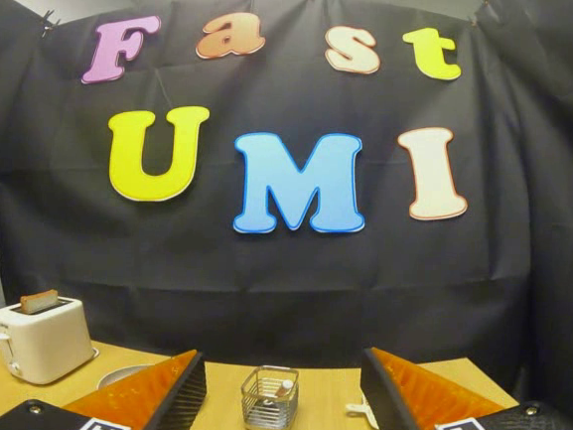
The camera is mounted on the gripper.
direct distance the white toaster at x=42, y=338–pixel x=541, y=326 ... 114.0 cm.
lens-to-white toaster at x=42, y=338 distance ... 46.4 cm.
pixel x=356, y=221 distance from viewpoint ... 80.0 cm.
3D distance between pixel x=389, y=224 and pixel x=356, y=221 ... 8.8 cm.
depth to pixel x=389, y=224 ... 79.3 cm.
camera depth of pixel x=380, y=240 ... 78.9 cm.
